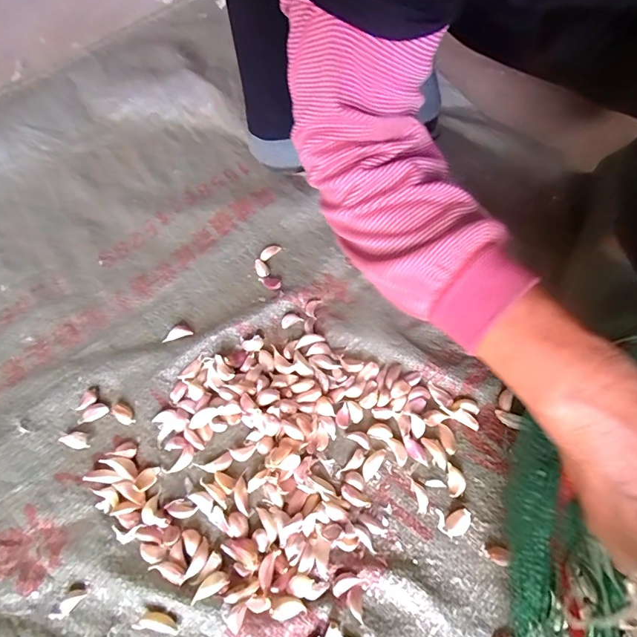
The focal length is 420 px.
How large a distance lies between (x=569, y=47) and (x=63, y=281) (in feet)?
1.752

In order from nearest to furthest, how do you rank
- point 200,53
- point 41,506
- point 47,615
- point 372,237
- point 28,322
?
point 372,237 < point 47,615 < point 41,506 < point 28,322 < point 200,53

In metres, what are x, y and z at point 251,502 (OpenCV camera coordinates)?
(-0.054, 0.150, 0.338)

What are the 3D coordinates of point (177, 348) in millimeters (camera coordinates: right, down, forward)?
(-131, 29, 399)

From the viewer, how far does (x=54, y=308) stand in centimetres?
43.7

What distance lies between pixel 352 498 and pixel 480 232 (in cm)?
21.9

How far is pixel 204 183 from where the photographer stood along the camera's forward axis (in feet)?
1.645

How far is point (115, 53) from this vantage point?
0.583 metres

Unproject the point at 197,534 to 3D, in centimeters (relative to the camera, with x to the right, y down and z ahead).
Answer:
(-9.3, 16.8, 32.6)

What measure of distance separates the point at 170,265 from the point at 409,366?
0.269 metres

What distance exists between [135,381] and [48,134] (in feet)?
1.165

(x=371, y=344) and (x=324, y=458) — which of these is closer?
(x=324, y=458)

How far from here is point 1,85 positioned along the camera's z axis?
62.9cm

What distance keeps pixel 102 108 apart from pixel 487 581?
0.661 metres

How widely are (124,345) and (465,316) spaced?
0.324 m

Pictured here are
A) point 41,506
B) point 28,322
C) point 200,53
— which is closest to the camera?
point 41,506

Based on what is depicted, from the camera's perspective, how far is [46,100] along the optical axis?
56.1 centimetres

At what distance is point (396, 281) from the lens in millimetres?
259

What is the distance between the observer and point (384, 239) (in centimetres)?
26.0

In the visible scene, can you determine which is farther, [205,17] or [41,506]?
[205,17]

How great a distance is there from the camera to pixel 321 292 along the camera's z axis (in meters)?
0.427

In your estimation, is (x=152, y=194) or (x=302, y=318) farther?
(x=152, y=194)

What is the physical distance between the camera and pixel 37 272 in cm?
46.0
